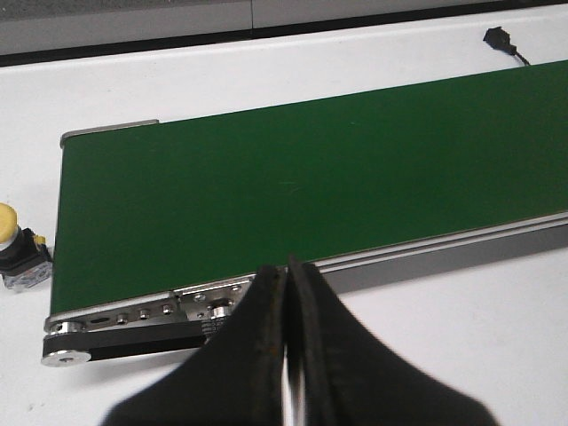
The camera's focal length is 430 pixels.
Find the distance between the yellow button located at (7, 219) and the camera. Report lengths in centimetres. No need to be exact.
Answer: It's about 31 centimetres away.
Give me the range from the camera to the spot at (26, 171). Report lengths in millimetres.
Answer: About 423 millimetres from the camera.
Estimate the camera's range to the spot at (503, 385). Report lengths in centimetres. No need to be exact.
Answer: 32 centimetres or so.
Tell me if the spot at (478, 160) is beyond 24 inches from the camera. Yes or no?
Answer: No.
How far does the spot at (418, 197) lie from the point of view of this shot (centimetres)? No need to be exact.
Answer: It's roughly 33 centimetres from the lens.
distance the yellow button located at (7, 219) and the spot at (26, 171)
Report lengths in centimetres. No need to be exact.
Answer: Estimated: 13 centimetres.
